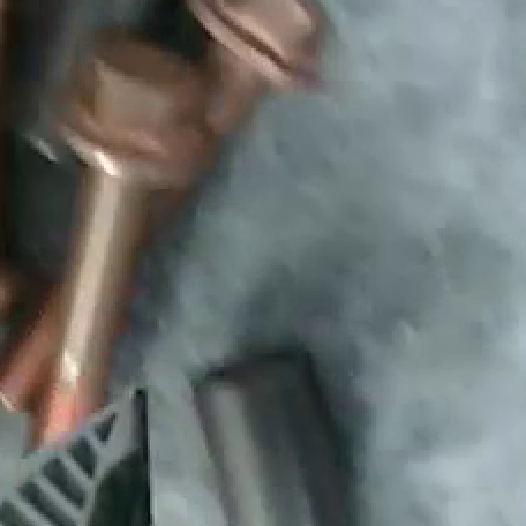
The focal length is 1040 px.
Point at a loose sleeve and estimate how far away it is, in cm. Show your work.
Pixel: (280, 487)
Edge pixels: (222, 502), (354, 468)
Apparent size = sqrt((354 - 222)^2 + (502 - 468)^2) = 136 px
Real size ≈ 2.0 cm
Depth = focal length * real size / apparent size = 1040 * 2.0 / 136 = 15.3 cm
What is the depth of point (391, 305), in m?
0.148
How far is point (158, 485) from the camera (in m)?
0.163
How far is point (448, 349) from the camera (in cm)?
14.8
